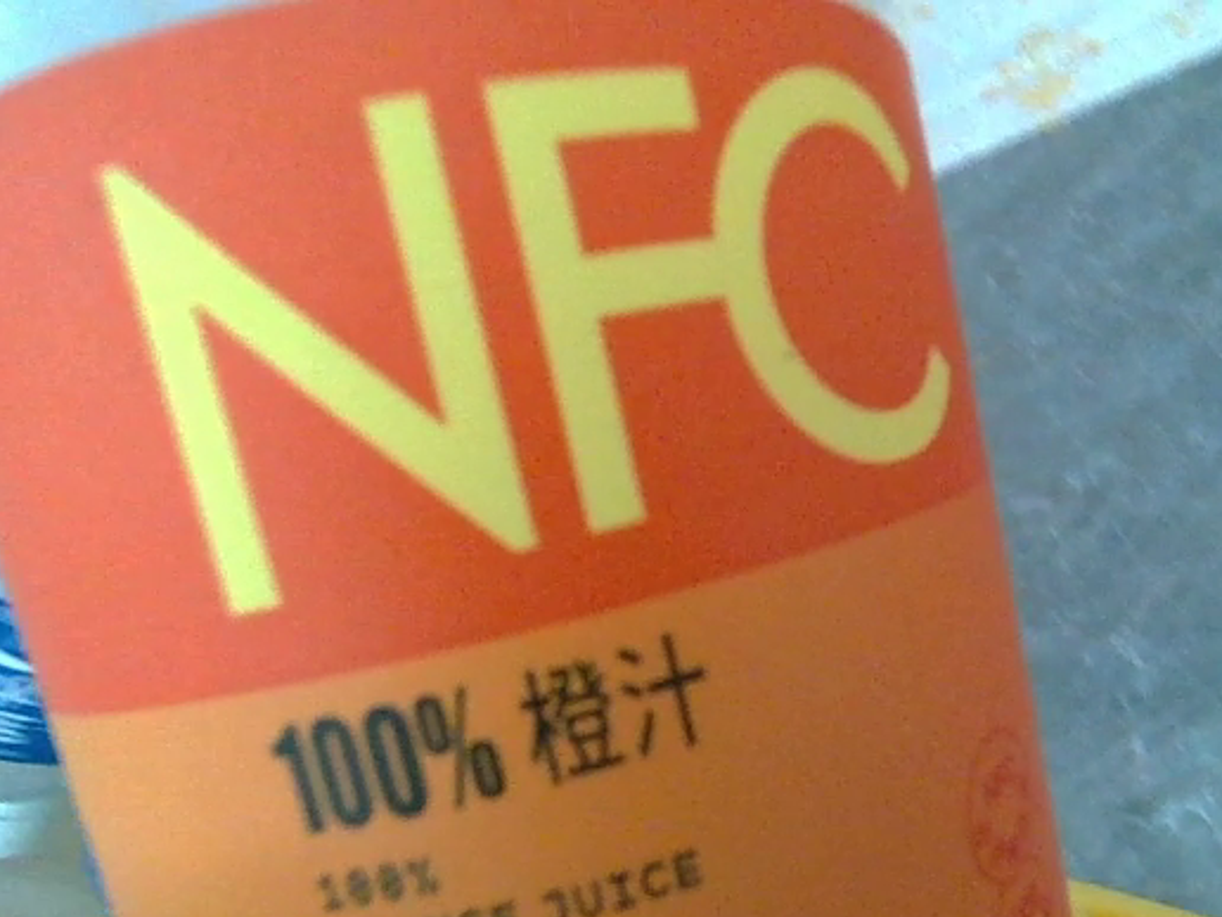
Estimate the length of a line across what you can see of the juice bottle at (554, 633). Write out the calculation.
Actual size ≈ 6.4 cm
Edge pixels: (72, 787), (991, 495)
Size in the image = sqrt((991 - 72)^2 + (787 - 495)^2) = 964 px
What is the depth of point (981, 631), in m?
0.064
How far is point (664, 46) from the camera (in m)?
0.052
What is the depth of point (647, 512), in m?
0.051
